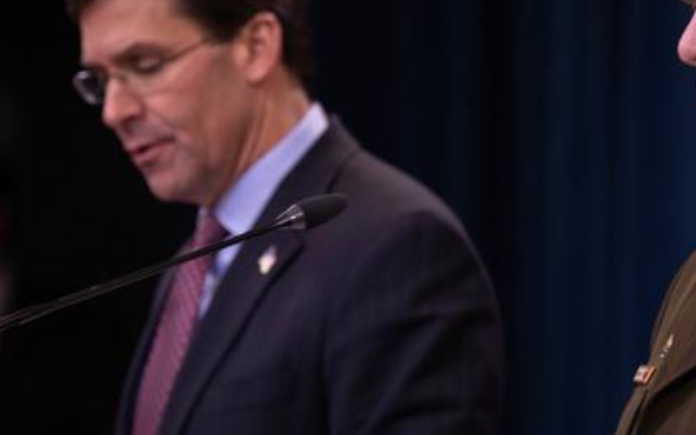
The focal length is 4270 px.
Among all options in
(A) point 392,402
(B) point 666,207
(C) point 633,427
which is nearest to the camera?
(C) point 633,427

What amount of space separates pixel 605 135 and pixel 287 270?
3.43 meters

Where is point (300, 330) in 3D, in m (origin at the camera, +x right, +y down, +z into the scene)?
(-0.06, 0.14, 5.30)

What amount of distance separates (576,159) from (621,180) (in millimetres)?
356

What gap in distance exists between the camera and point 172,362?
5.70 metres

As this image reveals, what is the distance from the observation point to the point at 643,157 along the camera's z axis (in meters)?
8.45

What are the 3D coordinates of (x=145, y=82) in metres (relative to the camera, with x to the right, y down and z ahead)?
(-0.27, -0.18, 5.74)

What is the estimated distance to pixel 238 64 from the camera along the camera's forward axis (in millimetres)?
5796

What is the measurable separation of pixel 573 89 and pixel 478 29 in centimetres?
92

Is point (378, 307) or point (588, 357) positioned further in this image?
point (588, 357)

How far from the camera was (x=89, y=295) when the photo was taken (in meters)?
4.30

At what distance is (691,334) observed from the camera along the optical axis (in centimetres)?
402

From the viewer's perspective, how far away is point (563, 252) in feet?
29.9

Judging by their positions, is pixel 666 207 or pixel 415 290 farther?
pixel 666 207

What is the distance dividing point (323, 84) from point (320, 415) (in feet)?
20.1

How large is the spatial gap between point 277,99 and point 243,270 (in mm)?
387

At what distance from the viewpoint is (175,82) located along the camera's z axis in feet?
18.8

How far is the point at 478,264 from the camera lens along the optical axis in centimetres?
541

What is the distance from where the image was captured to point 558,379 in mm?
9163

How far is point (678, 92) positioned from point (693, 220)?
275 mm

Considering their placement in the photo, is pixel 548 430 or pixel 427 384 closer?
pixel 427 384

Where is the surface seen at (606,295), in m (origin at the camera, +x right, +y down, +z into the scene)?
(0.54, 0.16, 8.86)

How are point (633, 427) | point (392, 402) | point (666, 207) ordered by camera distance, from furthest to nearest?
point (666, 207), point (392, 402), point (633, 427)
